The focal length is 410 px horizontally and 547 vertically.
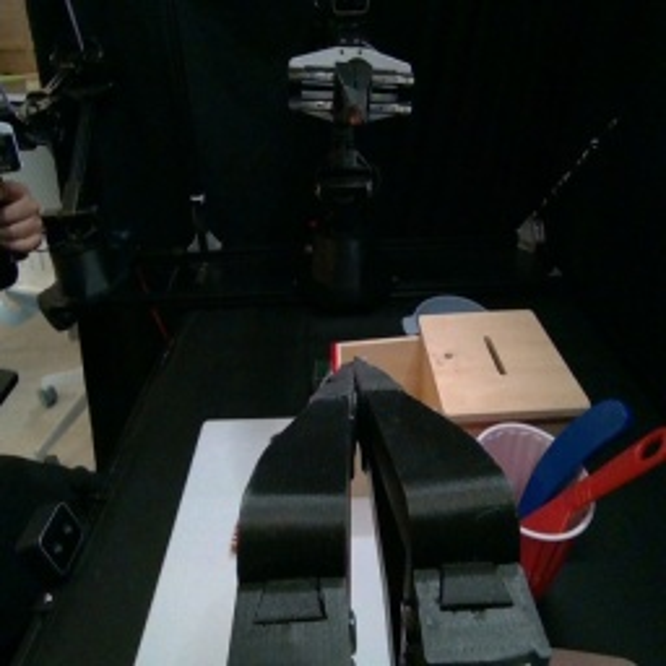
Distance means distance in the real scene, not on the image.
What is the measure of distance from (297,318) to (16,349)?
1.962 m

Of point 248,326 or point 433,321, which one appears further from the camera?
point 248,326

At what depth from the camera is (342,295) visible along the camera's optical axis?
0.726 meters

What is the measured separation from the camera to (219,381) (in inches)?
25.35

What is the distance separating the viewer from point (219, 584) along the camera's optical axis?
1.315 ft

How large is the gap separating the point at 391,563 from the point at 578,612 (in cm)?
37.5

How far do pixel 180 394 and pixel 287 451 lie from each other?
1.912 feet

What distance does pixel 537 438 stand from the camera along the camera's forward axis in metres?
0.388

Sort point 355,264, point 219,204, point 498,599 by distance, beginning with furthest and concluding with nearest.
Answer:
point 219,204
point 355,264
point 498,599

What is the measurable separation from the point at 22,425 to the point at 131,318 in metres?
1.187

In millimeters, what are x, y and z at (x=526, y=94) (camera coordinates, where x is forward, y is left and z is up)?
(810, -383, 354)

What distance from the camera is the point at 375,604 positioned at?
0.385 m

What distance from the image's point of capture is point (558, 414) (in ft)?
1.348

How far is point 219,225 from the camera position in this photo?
875 mm

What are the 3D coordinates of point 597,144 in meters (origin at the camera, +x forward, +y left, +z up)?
(0.697, -0.451, 0.241)

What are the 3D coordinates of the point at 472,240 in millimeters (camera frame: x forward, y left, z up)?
(893, -300, 149)

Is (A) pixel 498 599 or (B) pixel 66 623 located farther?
(B) pixel 66 623

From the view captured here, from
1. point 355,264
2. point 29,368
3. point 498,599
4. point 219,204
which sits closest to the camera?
point 498,599

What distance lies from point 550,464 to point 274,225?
658mm

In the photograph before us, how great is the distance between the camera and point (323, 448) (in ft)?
0.291

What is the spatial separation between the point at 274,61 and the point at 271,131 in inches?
3.79

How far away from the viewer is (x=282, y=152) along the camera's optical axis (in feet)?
2.720

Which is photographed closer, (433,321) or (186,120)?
(433,321)
